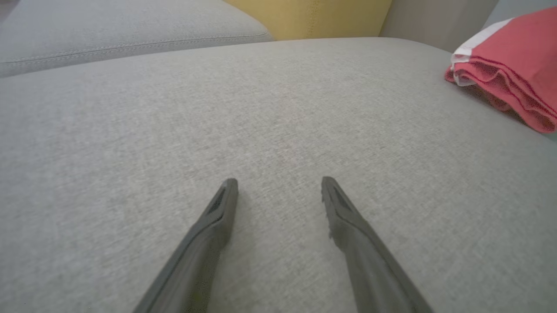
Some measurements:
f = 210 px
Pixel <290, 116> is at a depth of 15.5 centimeters.
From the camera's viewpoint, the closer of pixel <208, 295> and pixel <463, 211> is pixel <208, 295>.
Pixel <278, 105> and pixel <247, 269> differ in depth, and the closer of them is pixel <247, 269>.
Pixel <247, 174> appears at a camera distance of 11.4 centimeters.
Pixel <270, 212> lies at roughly 10.1 centimeters from the camera.
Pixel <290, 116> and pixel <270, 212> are 8.1 centimeters apart.
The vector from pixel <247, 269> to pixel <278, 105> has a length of 12.0 centimeters.
